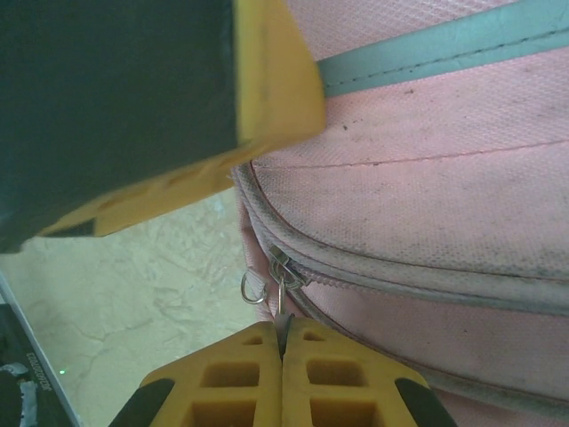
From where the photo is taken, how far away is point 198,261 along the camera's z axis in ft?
0.771

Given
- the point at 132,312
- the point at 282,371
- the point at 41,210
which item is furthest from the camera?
the point at 132,312

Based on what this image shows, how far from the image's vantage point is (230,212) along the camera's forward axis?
0.742ft

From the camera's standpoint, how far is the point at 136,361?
0.832 ft

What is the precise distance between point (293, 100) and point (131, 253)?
0.241 meters

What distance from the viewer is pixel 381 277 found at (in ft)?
0.278

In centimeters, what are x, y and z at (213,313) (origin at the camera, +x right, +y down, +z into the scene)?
(-4.4, 6.5, 22.3)

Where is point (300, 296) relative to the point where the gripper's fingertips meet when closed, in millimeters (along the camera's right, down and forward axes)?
(5, -6, 22)

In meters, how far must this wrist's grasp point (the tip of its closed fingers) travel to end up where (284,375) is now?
0.030

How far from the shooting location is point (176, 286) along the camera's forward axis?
0.242m

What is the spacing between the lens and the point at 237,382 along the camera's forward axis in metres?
0.072

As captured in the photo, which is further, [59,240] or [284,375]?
[59,240]

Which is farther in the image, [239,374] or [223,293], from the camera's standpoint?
[223,293]

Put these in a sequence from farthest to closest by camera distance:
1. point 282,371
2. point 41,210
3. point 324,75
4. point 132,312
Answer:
point 132,312
point 324,75
point 282,371
point 41,210

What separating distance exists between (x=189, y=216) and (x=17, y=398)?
0.722ft

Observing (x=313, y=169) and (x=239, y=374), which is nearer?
(x=239, y=374)

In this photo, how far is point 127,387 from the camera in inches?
10.04

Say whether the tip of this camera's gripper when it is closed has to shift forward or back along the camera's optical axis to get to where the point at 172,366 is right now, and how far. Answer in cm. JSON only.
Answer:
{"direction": "back", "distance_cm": 2.6}

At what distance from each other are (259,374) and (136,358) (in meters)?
0.227

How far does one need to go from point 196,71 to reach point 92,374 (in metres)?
0.303

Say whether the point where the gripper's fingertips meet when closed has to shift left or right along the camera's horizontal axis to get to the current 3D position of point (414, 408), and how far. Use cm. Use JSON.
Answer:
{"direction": "right", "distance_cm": 2.0}

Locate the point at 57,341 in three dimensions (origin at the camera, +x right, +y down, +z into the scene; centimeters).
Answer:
(-19.9, 11.5, 30.7)

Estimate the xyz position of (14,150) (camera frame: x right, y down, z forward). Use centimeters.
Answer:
(-3.4, -0.8, 4.4)

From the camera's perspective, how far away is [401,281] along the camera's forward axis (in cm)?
8.4

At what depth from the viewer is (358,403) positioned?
5.9cm

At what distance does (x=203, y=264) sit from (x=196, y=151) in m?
0.190
